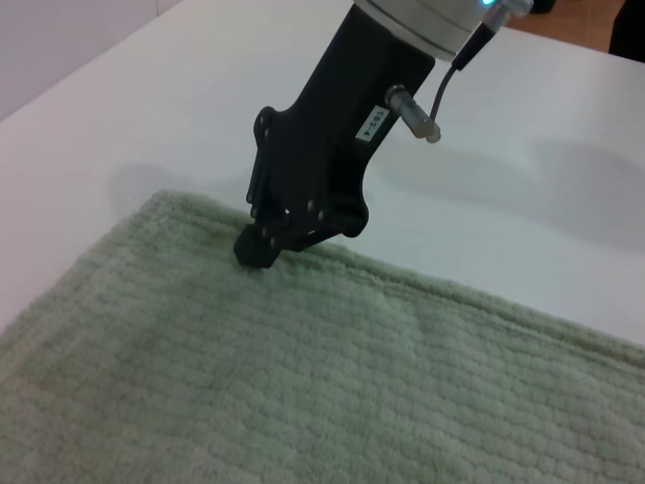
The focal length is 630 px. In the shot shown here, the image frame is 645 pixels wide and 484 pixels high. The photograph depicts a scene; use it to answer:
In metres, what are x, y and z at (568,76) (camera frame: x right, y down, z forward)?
(0.231, -0.156, 0.603)

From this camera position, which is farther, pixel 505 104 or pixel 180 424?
pixel 505 104

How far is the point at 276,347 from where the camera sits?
31.1cm

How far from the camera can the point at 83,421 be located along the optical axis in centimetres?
27.0

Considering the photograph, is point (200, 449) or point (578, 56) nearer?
point (200, 449)

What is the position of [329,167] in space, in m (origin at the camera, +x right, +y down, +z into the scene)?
(0.003, -0.033, 0.278)

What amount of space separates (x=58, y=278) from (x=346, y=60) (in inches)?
7.34

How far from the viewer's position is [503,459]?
0.920ft

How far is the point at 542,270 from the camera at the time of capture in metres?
0.392

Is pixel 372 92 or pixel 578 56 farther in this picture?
pixel 578 56

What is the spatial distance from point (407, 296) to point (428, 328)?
0.92 inches

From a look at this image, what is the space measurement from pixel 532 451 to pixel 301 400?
0.105 m

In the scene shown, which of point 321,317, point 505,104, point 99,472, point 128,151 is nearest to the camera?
point 99,472

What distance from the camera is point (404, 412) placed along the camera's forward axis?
0.292 metres

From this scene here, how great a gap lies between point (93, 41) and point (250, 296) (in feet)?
0.994

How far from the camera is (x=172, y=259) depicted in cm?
34.6

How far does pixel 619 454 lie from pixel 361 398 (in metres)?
0.118

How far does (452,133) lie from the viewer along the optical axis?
1.647 ft

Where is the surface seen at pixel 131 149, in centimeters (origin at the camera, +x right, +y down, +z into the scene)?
(-13.1, -6.4, 43.5)

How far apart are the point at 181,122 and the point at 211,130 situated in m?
0.024

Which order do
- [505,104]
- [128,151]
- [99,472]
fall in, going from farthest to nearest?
[505,104], [128,151], [99,472]

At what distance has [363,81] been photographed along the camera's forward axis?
0.254 metres

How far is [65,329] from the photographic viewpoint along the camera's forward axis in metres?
0.304
